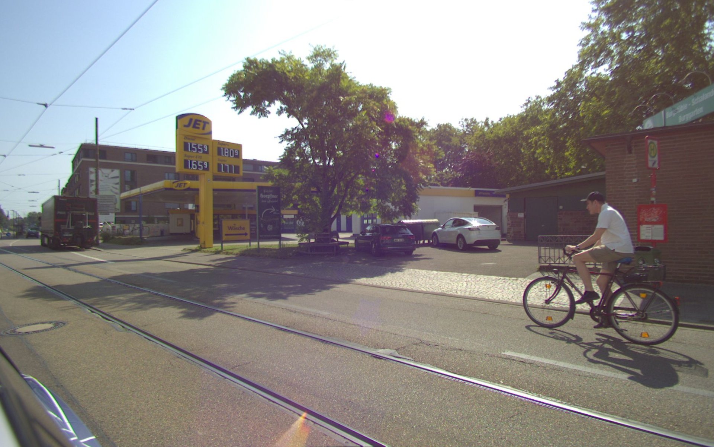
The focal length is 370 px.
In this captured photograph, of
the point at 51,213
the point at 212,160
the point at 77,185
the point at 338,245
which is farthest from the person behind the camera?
the point at 77,185

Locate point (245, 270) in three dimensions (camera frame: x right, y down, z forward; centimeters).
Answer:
(-375, 166, 1322)

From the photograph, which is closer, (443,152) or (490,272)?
(490,272)

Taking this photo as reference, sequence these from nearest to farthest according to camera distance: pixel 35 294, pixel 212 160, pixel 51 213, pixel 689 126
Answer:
pixel 689 126
pixel 35 294
pixel 212 160
pixel 51 213

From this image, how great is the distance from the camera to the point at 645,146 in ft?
28.3

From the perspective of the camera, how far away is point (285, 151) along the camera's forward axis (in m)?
19.6

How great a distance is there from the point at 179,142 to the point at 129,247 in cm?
1433

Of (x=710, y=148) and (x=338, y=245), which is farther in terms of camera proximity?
(x=338, y=245)

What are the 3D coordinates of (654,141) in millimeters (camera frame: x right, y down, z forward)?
(6047, -1558, 7409)

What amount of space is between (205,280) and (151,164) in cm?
7845

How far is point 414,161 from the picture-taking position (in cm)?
1767

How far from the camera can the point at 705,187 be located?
314 inches

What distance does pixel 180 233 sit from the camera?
170 feet

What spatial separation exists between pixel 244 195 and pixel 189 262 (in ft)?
79.8

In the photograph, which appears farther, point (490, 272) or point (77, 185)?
point (77, 185)

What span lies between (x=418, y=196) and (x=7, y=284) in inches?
636

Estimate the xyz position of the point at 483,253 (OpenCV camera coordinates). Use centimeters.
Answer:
(586, 135, 1652)

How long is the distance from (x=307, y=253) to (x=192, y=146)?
10.5m

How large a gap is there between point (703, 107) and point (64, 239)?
108 feet

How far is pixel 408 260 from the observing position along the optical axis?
14.7 metres

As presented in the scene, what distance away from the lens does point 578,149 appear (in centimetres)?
2671

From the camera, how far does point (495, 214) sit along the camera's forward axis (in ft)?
125

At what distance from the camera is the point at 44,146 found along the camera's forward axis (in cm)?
3064
